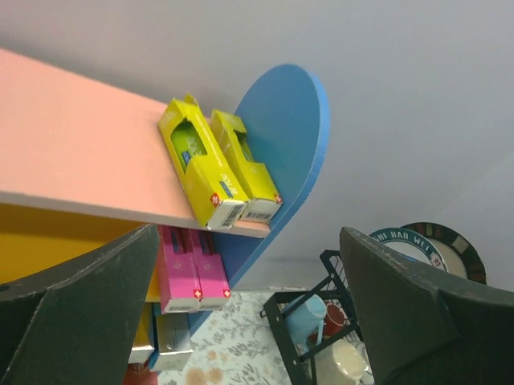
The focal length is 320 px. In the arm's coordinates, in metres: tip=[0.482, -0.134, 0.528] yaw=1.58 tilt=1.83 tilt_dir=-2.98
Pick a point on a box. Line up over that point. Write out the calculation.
Box: pixel (229, 130)
Going straight down, the gripper lands at: (171, 337)
Error right in the picture ≈ -0.003 m
Error up in the picture ≈ 0.233 m
Picture right, in the arm's axes = (cos(yaw), sin(yaw)) = (cos(1.58), sin(1.58)) = (-0.009, 1.000)
Picture up, in the arm's axes = (-sin(yaw), cos(yaw)) = (-1.000, -0.009)
Move = error right × picture right + error up × picture up = -0.003 × (-0.009, 1.000) + 0.233 × (-1.000, -0.009) = (-0.233, -0.005) m
Target = tip + move = (0.482, -0.134) + (-0.233, -0.005) = (0.249, -0.139) m
Distance to move = √((-0.233)² + (-0.005)²) = 0.233 m
Already lined up (within 0.02 m)? 0.233 ≥ 0.02, so no
